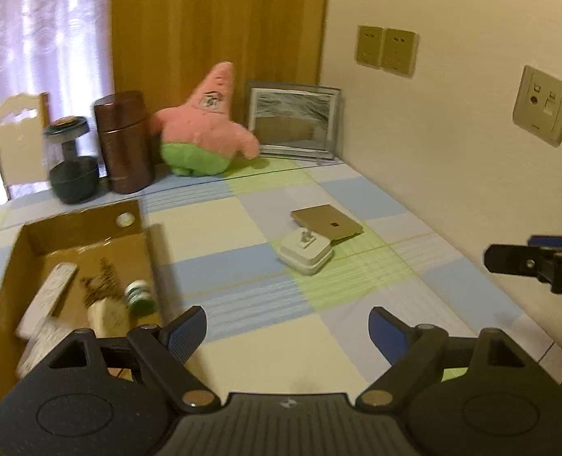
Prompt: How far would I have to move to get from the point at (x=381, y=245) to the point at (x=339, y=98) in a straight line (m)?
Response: Straight line: 0.372 m.

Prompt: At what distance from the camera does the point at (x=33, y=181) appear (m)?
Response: About 0.968 m from the camera.

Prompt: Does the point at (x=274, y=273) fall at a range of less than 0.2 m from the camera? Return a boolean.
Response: false

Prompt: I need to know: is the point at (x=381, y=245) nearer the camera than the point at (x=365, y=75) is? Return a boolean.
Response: true

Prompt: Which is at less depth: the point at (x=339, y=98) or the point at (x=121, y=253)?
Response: Looks like the point at (x=121, y=253).

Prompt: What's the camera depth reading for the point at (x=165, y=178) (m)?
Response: I'd estimate 0.613 m.

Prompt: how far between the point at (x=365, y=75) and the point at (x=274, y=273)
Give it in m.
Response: About 0.463 m, straight-line.

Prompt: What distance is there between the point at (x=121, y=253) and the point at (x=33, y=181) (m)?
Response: Looks like 1.006 m.

